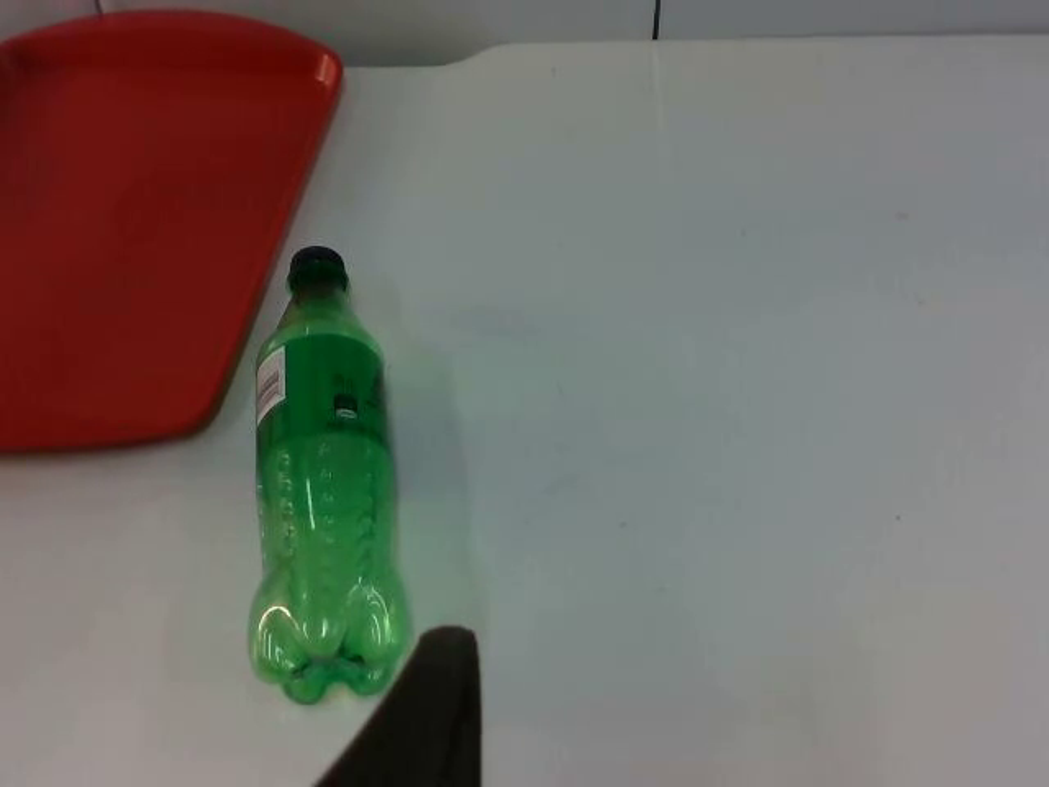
If you ran np.fliplr on the photo, which side would the bottle near <330, 615> appear on, left or right? -> right
If a crop mistakenly cut the part of the red tray near <161, 131> out of the photo, which half was removed, right or left? -> left
